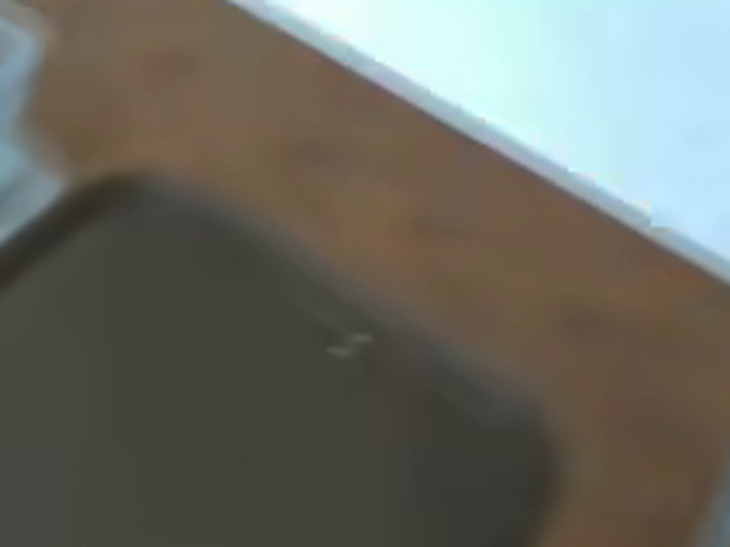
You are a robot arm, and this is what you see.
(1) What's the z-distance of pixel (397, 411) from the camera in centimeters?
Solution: 58.2 cm
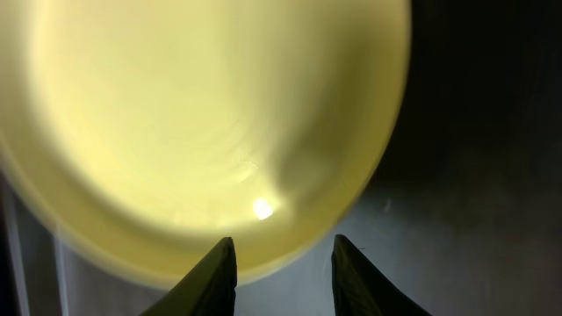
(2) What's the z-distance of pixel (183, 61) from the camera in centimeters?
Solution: 12.1 cm
